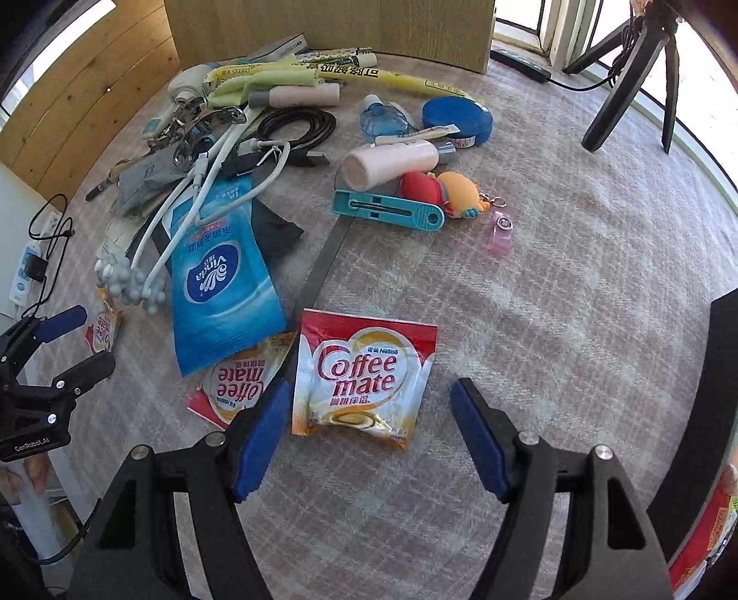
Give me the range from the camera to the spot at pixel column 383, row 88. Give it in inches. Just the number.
7.3
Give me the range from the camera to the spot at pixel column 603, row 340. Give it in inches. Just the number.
4.5
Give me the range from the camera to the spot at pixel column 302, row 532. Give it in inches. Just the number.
4.3
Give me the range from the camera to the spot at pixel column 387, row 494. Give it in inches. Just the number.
4.4
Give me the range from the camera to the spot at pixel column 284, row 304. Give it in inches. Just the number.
5.5
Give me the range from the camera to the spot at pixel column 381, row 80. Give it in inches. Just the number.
6.6
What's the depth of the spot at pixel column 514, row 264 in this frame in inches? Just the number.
5.2
